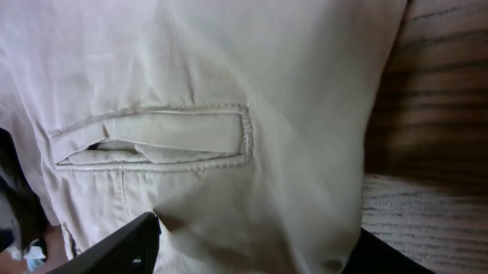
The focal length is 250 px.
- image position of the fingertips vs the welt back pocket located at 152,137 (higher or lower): lower
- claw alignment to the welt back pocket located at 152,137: 42 millimetres to the left, 22 millimetres up
